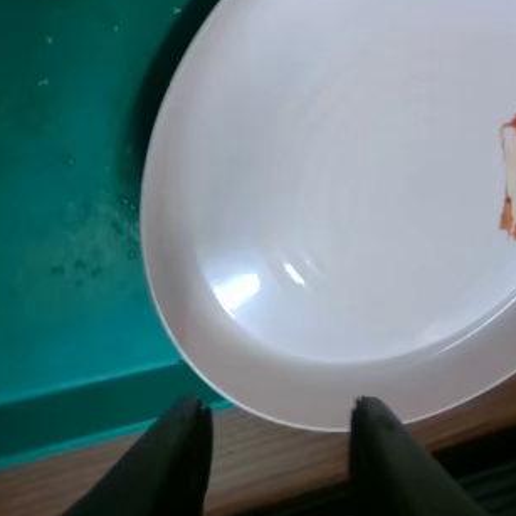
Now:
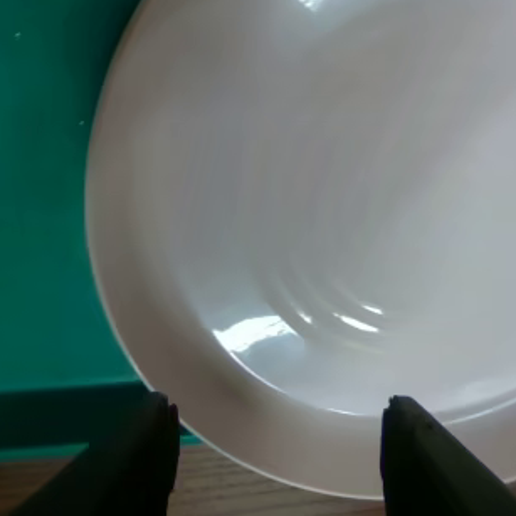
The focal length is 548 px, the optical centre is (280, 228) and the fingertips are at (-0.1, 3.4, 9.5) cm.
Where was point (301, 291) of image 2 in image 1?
[297, 260]
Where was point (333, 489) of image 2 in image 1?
[330, 425]
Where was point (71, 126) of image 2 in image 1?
[101, 155]
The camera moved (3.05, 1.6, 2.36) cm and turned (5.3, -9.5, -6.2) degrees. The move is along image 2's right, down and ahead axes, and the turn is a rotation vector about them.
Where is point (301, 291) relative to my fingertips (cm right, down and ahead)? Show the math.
In image 1: (297, 260)
Lens distortion: small
With the camera's turn undone = (297, 260) rotated by (-5.3, 9.5, 6.2) degrees = (383, 319)
Shift in x = 383 - 301 = 82 px
Pixels from centre = 383 - 280 = 103 px
Depth = (focal length * move right - pixels from centre * move ahead) / shift = (548 * 3.05 - 103 * 2.36) / 82 = (1671.4 - 243.08) / 82 = 1428.32 / 82 = 17.4 cm
Right of the camera = (x - centre x) * depth / focal length = (301 - 280) * 17.4 / 548 = 0.7 cm
Down from the camera = (y - centre y) * depth / focal length = (291 - 228) * 17.4 / 548 = 2.0 cm
From the fingertips = (right, down, depth) - fingertips = (0.7, 2.0, 17.4) - (-0.1, 3.4, 9.5) = (0.8, -1.4, 7.9) cm
Between the fingers? no
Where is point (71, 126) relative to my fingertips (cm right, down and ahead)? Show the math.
In image 1: (101, 155)
Lens distortion: small
With the camera's turn undone = (101, 155) rotated by (-5.3, 9.5, 6.2) degrees = (204, 195)
Shift in x = 204 - 71 = 133 px
Pixels from centre = 204 - 280 = -76 px
Depth = (focal length * move right - pixels from centre * move ahead) / shift = (548 * 3.05 - (-76) * 2.36) / 133 = (1671.4 - (-179.36)) / 133 = 1850.76 / 133 = 13.9 cm
Right of the camera = (x - centre x) * depth / focal length = (71 - 280) * 13.9 / 548 = -5.3 cm
Down from the camera = (y - centre y) * depth / focal length = (126 - 228) * 13.9 / 548 = -2.6 cm
From the fingertips = (right, down, depth) - fingertips = (-5.3, -2.6, 13.9) - (-0.1, 3.4, 9.5) = (-5.2, -6.0, 4.4) cm
Between the fingers? no
